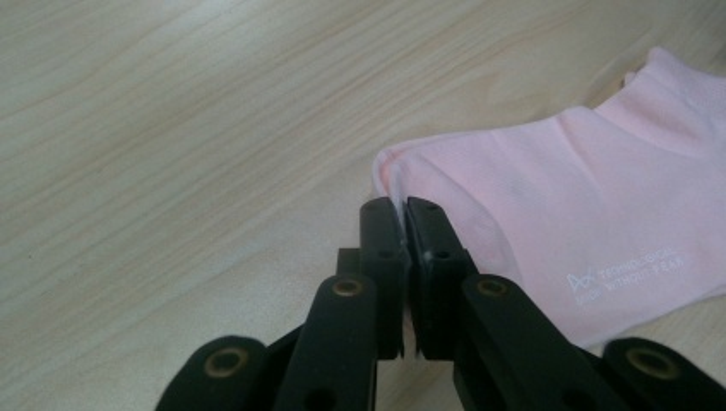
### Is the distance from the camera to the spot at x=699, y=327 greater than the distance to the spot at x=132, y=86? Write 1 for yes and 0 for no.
0

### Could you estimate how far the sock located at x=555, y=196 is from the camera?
The camera is 12.8 centimeters from the sock located at x=555, y=196.

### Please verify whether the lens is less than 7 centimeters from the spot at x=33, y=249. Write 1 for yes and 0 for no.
0

